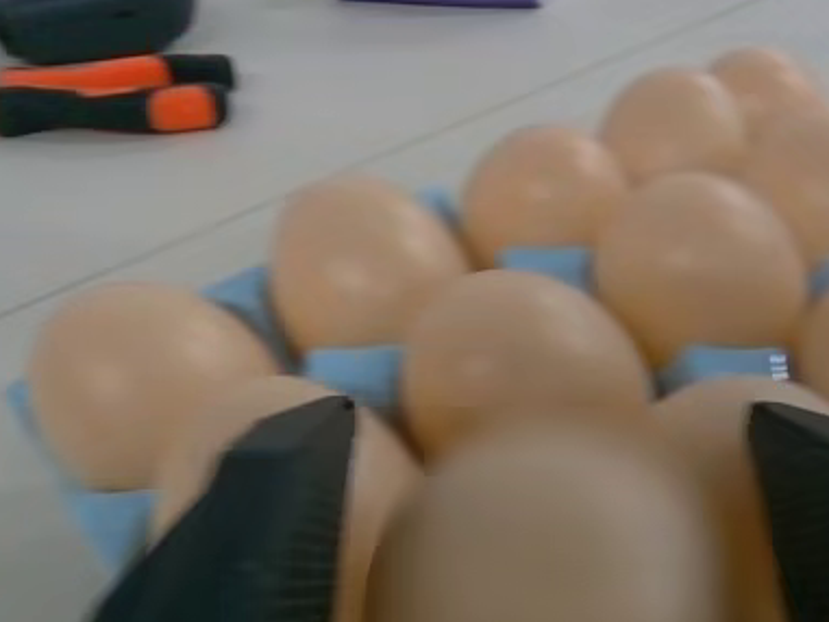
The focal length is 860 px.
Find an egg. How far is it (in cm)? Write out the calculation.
Pixel: (133, 355)
Endpoints: (48, 446), (208, 302)
Size in pixels = √((208 - 48)² + (446 - 302)²) = 215 px
Actual size ≈ 3.7 cm
Distance = focal length · actual size / size in pixels = 860 · 3.7 / 215 = 14.8 cm
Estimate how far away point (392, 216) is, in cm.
17.1
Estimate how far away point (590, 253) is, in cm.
17.5
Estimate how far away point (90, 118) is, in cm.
34.1
